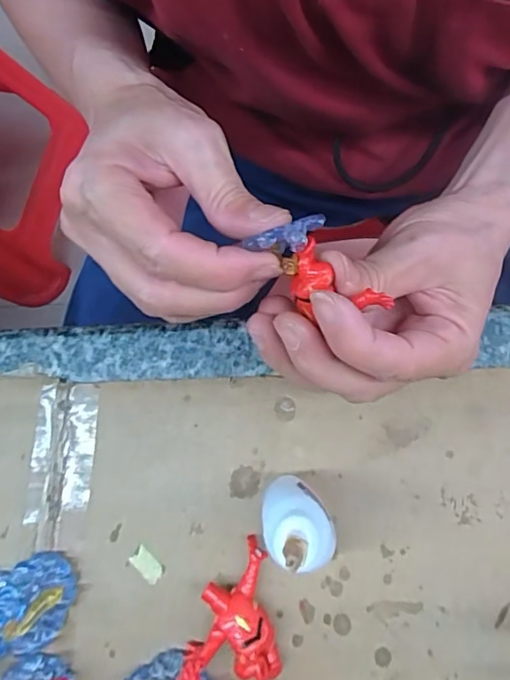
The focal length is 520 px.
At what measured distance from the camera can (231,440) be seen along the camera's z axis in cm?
26.6

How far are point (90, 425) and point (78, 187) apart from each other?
0.131 meters

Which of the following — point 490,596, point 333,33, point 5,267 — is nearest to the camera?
point 333,33

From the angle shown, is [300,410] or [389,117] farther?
[389,117]

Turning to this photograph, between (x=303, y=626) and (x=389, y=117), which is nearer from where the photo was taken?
(x=303, y=626)

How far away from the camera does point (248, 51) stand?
227 mm

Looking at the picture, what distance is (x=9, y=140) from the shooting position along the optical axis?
111.9 centimetres

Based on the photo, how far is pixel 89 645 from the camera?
264 mm

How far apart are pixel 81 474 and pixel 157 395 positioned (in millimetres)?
47

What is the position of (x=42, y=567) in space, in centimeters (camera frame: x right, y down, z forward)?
(-8.8, 9.0, 26.5)

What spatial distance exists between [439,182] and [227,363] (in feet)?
0.770

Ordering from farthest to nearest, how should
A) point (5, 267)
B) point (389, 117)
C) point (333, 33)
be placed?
point (5, 267)
point (389, 117)
point (333, 33)

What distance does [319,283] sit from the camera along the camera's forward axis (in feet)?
0.593

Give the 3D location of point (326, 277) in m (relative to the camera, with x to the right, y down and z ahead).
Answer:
(0.026, -0.024, 0.180)

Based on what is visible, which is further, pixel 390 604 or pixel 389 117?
pixel 389 117

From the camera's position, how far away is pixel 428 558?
25.0cm

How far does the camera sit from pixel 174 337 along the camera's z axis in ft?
0.917

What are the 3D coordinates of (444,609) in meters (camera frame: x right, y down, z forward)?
(0.082, 0.108, 0.247)

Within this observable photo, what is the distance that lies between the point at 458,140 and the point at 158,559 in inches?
12.67

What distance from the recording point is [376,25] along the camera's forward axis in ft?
0.671

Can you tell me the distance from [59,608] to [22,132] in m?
1.143

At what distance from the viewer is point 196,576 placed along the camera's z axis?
0.262m

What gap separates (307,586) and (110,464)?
10.3 cm
